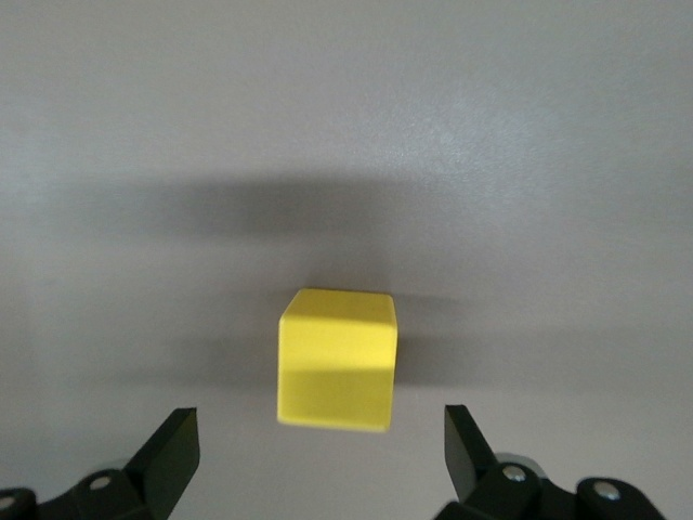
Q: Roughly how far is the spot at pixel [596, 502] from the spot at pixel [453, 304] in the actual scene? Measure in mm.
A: 126
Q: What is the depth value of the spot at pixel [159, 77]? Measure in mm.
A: 201
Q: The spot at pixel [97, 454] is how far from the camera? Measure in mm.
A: 242
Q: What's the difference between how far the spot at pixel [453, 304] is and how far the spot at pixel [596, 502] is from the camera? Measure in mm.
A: 123
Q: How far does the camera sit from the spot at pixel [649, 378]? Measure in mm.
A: 215
